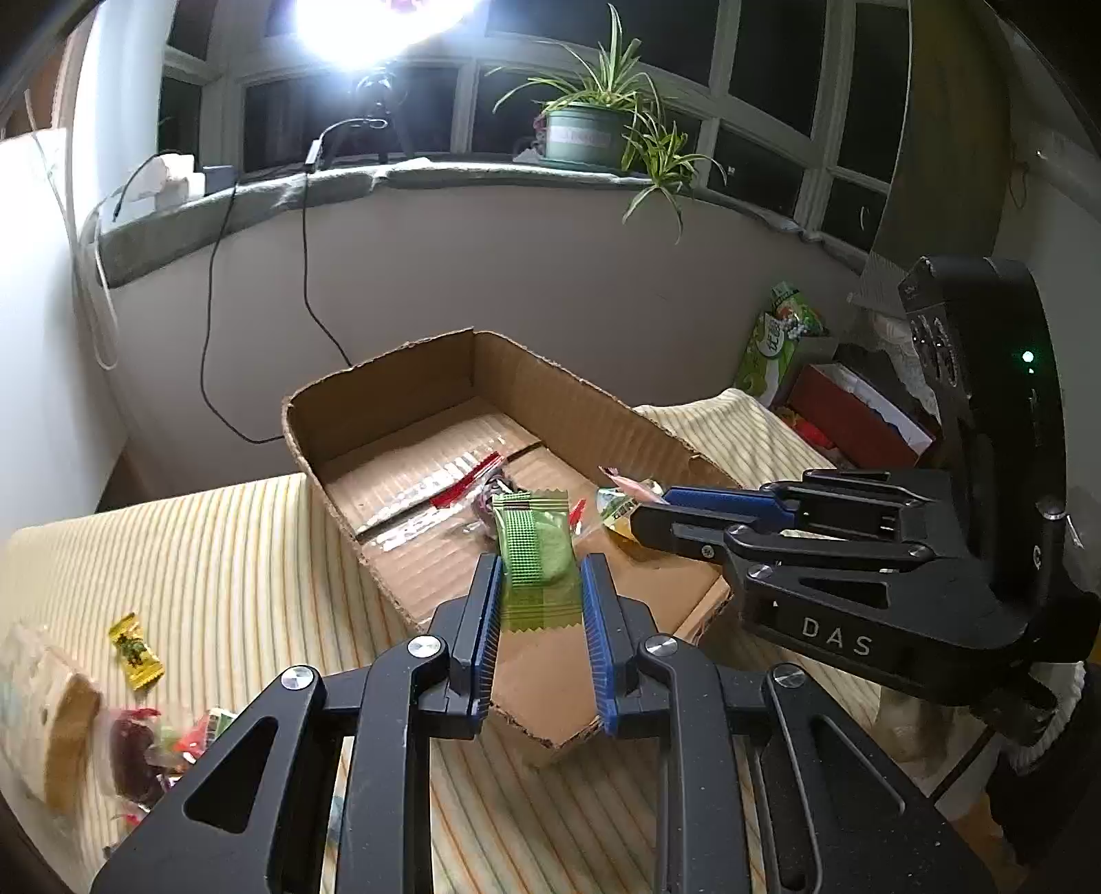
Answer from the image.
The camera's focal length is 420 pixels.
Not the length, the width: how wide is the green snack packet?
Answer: 0.8 inches
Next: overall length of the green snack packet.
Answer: 1.7 inches
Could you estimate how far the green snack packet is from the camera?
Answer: 4.7 inches
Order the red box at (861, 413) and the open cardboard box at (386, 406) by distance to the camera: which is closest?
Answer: the open cardboard box
